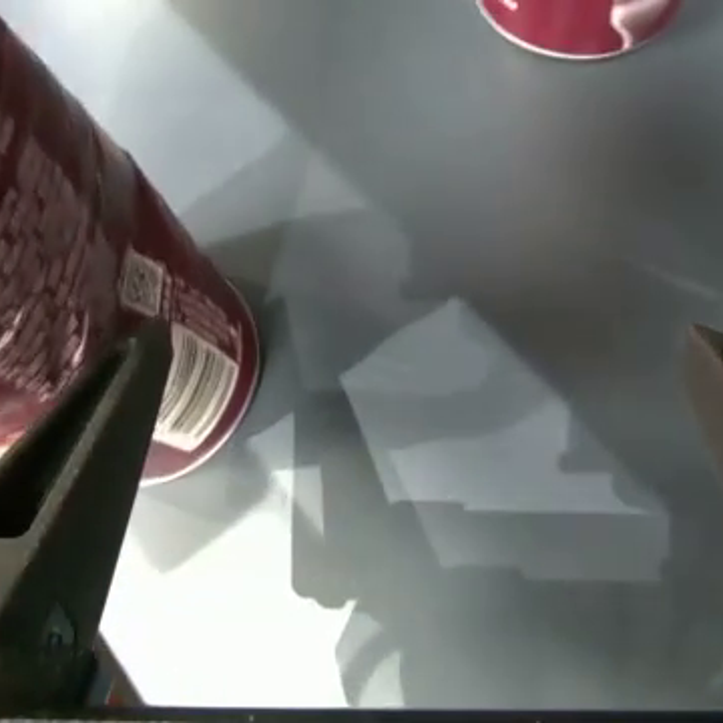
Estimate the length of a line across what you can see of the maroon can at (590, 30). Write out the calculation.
Actual size ≈ 5.2 cm
Endpoints: (497, 30), (661, 30)
Size in pixels = 661 - 497 = 164 px
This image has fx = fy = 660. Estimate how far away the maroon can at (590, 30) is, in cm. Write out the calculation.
Distance from the camera = focal length * actual size / size in pixels = 660 * 5.2 / 164 = 20.9 cm
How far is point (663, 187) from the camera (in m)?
0.200
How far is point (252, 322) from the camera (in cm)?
19.4
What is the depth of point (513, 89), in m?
0.217
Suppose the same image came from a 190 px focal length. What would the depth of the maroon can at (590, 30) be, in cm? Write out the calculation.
Distance from the camera = focal length * actual size / size in pixels = 190 * 5.2 / 164 = 6.0 cm
